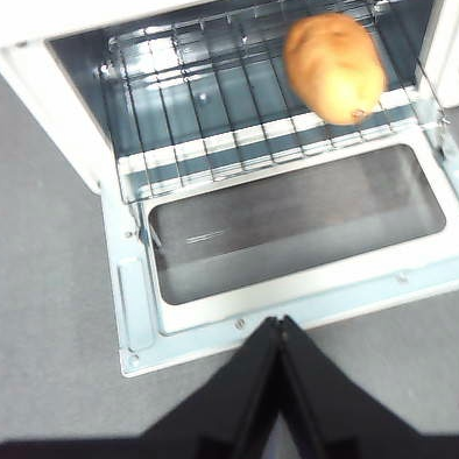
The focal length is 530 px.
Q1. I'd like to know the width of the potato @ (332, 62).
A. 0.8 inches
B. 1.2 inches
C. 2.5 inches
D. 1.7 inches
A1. C. 2.5 inches

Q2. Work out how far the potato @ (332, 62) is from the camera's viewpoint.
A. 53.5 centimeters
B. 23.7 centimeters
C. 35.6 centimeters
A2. C. 35.6 centimeters

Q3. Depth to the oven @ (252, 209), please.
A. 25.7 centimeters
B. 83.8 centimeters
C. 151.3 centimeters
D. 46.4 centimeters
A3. D. 46.4 centimeters

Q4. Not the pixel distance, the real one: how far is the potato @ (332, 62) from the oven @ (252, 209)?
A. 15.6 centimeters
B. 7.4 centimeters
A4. A. 15.6 centimeters

